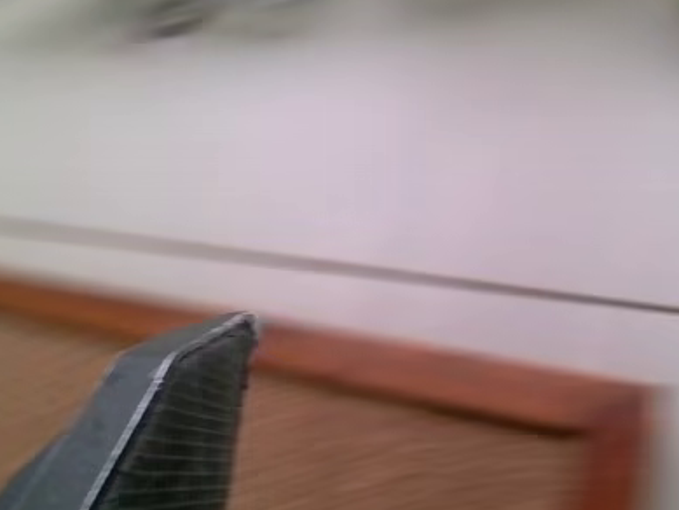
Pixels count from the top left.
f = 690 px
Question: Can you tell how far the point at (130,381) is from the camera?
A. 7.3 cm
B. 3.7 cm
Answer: A

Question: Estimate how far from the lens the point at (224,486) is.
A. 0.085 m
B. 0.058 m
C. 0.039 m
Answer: A

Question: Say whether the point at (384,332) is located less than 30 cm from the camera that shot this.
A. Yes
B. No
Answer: A

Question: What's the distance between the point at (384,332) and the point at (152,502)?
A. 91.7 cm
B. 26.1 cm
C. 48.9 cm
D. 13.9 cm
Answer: D

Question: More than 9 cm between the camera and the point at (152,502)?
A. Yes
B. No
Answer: B

